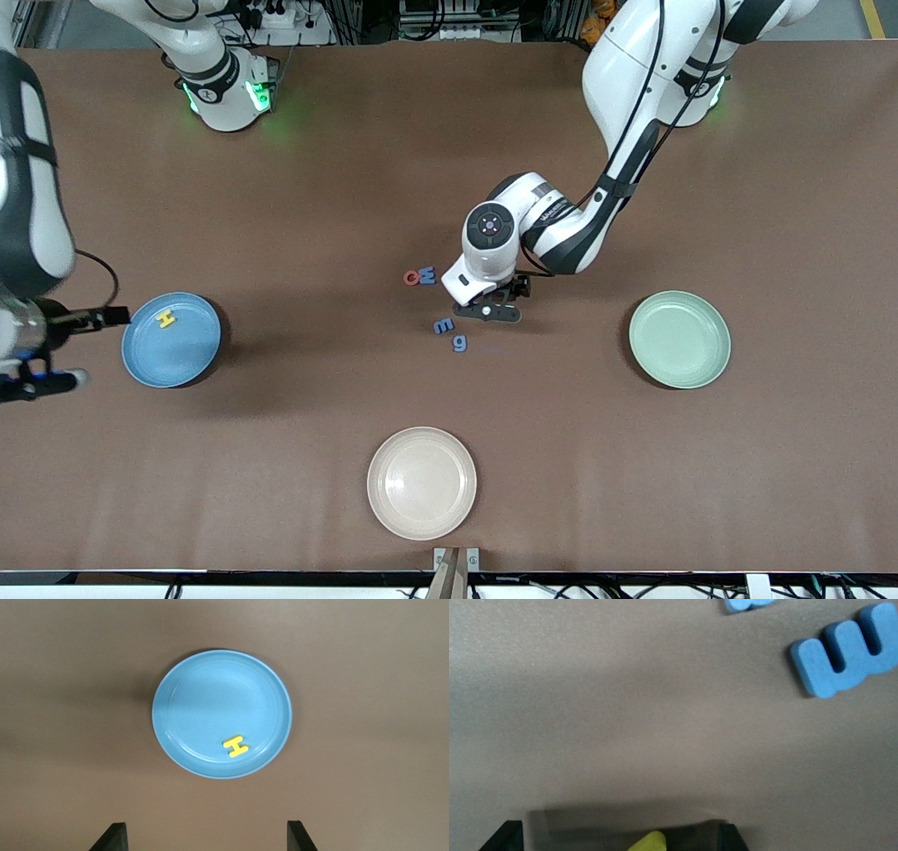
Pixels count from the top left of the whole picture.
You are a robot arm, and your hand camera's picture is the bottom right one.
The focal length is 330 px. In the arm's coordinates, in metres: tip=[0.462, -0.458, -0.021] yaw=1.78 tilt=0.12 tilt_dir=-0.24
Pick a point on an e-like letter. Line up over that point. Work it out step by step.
E-like letter: pixel (849, 651)
Going straight down, the gripper lands at: (621, 838)
Offset right in the picture: about 0.090 m
Offset up in the picture: about 0.091 m
Picture right, in the arm's axes = (cos(yaw), sin(yaw)) = (cos(1.78), sin(1.78)) = (-0.208, 0.978)
Picture up, in the arm's axes = (-sin(yaw), cos(yaw)) = (-0.978, -0.208)
Move = offset right * picture right + offset up * picture up = 0.090 * (-0.208, 0.978) + 0.091 * (-0.978, -0.208) = (-0.108, 0.069) m
Goal = tip + move = (0.462, -0.458) + (-0.108, 0.069) = (0.354, -0.389) m
Length of the move = sqrt((-0.108)^2 + 0.069^2) = 0.128 m
Lined up to begin with (within 0.02 m)? 0.128 >= 0.02, so no
